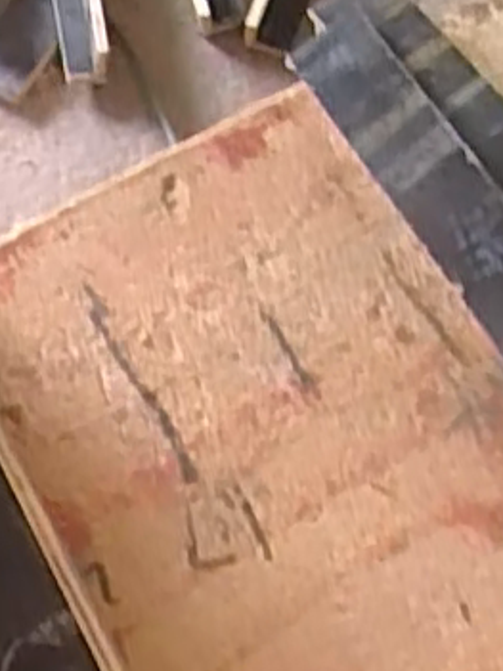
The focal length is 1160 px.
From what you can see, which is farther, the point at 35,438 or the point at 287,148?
the point at 287,148

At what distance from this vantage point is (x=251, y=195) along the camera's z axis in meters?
0.625

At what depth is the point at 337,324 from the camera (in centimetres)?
59.4

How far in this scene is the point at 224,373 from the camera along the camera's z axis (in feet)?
1.905

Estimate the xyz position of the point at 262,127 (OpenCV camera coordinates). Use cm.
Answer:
(0.6, -11.7, 64.1)

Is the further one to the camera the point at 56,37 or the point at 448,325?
the point at 56,37

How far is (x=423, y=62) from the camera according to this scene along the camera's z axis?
25.26 inches

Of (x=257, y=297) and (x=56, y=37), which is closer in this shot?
(x=257, y=297)

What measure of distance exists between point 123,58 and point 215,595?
117.6 cm

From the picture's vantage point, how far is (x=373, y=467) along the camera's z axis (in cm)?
56.3

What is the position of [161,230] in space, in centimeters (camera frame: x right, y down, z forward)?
(-4.8, -5.6, 61.3)

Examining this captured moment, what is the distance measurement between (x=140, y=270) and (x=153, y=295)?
0.052 feet

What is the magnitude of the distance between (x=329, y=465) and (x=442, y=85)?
222mm

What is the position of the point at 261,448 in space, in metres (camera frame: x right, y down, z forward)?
(0.004, 0.054, 0.564)

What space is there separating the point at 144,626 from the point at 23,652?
0.078m

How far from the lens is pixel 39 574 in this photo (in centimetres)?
47.5

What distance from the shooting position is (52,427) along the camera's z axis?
566 millimetres

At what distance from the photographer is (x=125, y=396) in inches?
22.56

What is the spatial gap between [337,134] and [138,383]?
180mm

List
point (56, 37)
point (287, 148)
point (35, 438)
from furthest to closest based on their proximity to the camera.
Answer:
point (56, 37) → point (287, 148) → point (35, 438)

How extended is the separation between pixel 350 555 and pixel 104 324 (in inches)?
6.57

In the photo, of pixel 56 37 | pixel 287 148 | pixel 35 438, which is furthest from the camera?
pixel 56 37

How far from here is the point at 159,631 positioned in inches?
20.83
